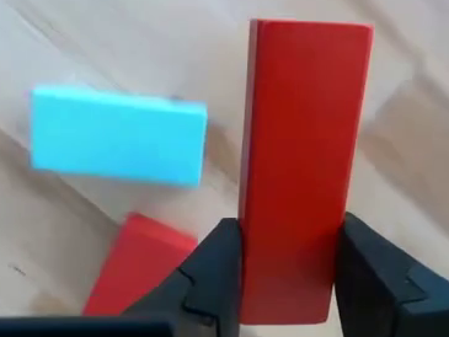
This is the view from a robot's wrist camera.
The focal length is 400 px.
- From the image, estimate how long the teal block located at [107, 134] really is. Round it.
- approximately 6 centimeters
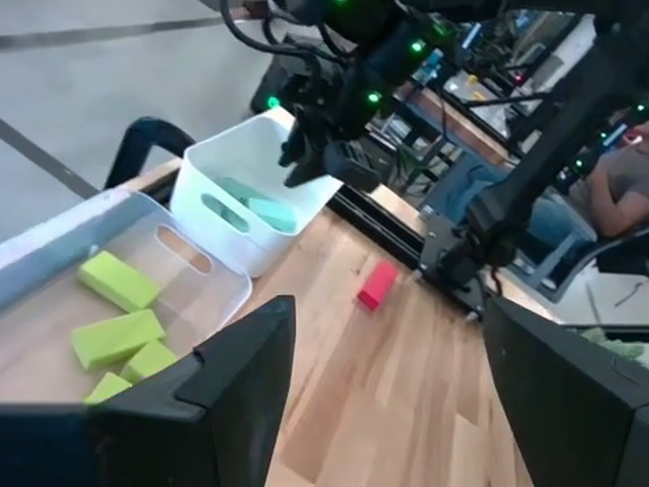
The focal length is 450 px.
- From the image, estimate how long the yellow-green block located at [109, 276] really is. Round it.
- approximately 6 centimeters
